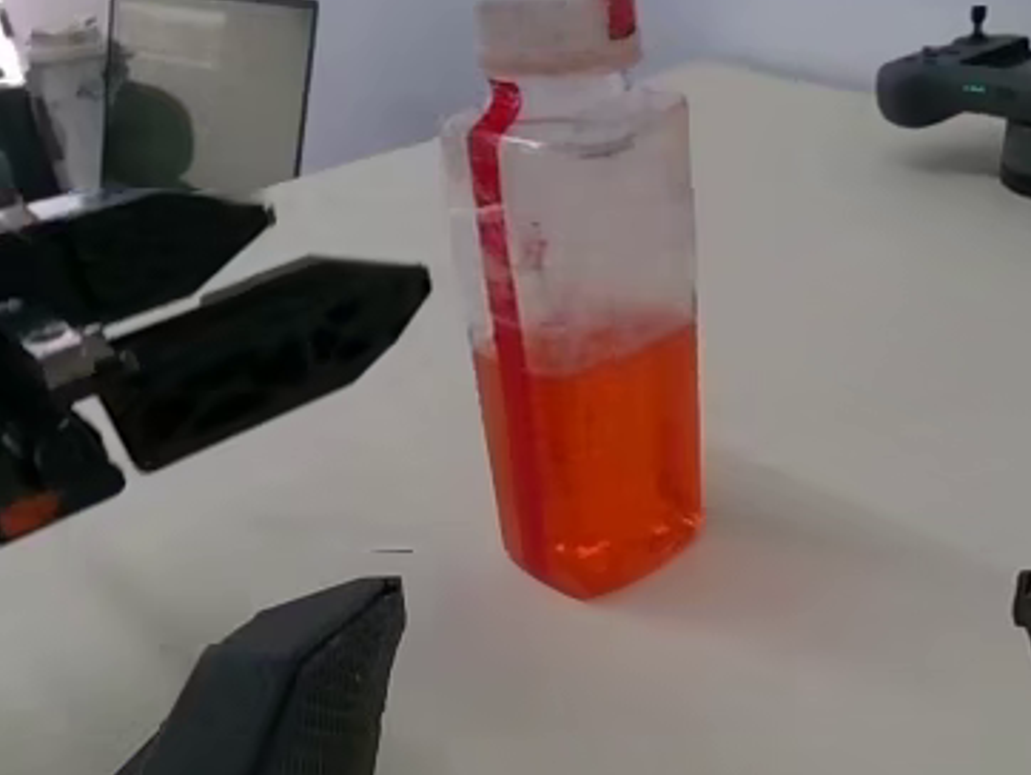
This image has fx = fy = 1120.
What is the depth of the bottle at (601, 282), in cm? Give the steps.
True span ~ 6.1 cm
Opposite edges: (467, 294), (694, 274)
Span in the image = sqrt((694 - 467)**2 + (294 - 274)**2) = 228 px
Distance = focal length * true span / span in the image = 1120 * 6.1 / 228 = 30.0 cm
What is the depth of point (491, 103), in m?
0.277
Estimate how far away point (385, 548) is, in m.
0.347
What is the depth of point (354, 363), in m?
0.270
